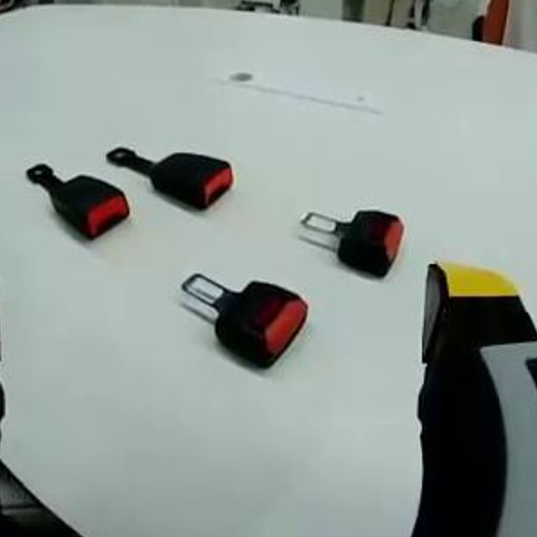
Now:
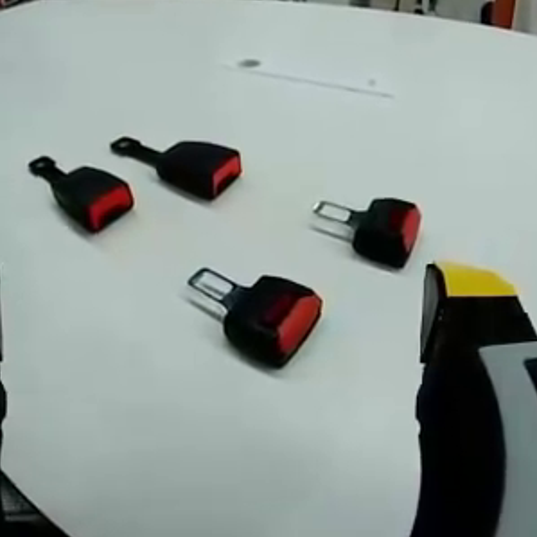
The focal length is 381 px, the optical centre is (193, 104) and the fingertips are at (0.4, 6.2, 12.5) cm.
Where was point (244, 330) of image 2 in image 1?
[234, 332]
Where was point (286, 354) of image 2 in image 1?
[274, 355]
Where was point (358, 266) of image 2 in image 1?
[343, 274]
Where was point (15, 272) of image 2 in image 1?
[11, 277]
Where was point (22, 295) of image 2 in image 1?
[19, 301]
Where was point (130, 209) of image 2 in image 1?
[126, 217]
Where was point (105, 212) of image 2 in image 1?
[102, 220]
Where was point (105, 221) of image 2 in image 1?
[102, 228]
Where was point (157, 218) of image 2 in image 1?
[151, 226]
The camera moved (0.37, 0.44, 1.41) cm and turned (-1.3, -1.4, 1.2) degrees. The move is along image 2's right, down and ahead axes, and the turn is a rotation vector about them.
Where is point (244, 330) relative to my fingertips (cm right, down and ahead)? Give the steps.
Match in image 1: (234, 332)
Lens distortion: too large to triangulate
Depth ~ 19.1 cm
Right of the camera ~ 2.9 cm
Down from the camera ~ 13.1 cm
From the fingertips = (right, down, depth) - fingertips = (2.9, 13.1, 19.1) - (0.4, 6.2, 12.5) = (2.5, 6.9, 6.6) cm
Is that point where the fingertips would close? no
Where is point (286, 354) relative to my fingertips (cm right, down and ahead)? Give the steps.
Match in image 1: (274, 355)
Lens distortion: too large to triangulate
Depth ~ 17.9 cm
Right of the camera ~ 5.3 cm
Down from the camera ~ 14.4 cm
From the fingertips = (right, down, depth) - fingertips = (5.3, 14.4, 17.9) - (0.4, 6.2, 12.5) = (4.9, 8.2, 5.4) cm
Is that point where the fingertips would close? no
